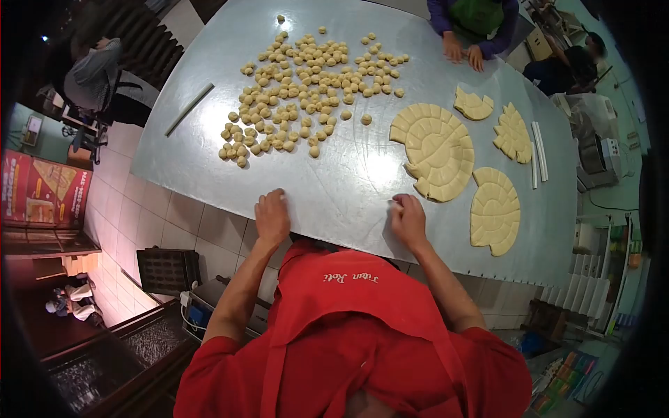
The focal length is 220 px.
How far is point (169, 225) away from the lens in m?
1.448

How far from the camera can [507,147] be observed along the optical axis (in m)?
0.584

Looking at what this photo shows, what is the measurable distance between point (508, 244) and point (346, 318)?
71.4 cm

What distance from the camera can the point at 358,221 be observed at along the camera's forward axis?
59.5cm

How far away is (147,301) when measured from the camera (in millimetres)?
1374

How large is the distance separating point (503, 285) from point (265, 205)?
195.3 centimetres

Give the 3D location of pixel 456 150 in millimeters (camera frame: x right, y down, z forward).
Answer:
(417, -175, 595)

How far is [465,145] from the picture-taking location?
0.596 m

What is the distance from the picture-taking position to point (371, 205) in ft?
1.969

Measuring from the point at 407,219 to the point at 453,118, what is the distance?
1.384 feet

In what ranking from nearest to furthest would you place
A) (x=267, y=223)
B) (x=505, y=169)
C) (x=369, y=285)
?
(x=369, y=285) → (x=267, y=223) → (x=505, y=169)

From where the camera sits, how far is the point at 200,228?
4.754 feet

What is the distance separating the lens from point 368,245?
23.22 inches

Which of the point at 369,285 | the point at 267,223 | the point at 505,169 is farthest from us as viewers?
the point at 505,169

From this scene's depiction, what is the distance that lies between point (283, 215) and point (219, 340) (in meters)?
0.348

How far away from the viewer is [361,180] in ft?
1.989

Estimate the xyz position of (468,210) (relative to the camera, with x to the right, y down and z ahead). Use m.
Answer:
(0.454, 0.021, 0.590)

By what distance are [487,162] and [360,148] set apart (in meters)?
0.476

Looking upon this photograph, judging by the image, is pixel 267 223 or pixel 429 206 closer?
pixel 267 223

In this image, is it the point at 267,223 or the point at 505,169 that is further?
the point at 505,169

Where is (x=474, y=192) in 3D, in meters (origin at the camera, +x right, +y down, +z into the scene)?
(0.479, -0.036, 0.590)

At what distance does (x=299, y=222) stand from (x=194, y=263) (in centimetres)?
122.7
